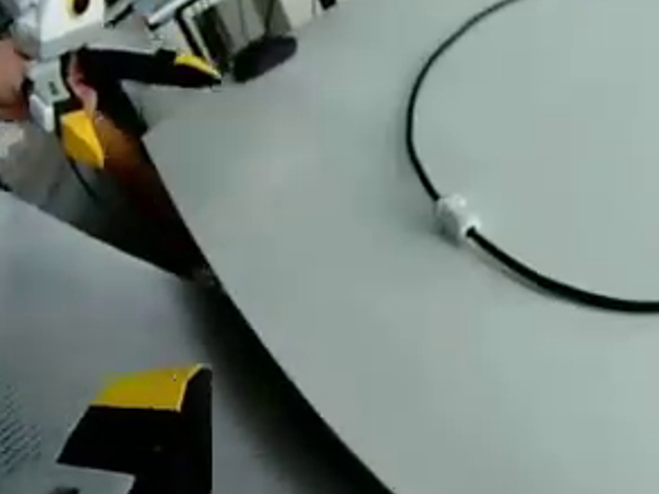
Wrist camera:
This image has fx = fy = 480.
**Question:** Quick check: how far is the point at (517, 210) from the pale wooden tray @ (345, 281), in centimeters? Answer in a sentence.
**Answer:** No pale wooden tray in view, so I can't say.

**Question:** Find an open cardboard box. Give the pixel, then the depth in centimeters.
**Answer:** I can't find the open cardboard box in this picture.

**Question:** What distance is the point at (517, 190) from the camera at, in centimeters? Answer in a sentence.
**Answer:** In camera coordinates, the point at (517, 190) has a depth of 30.6 centimetres.

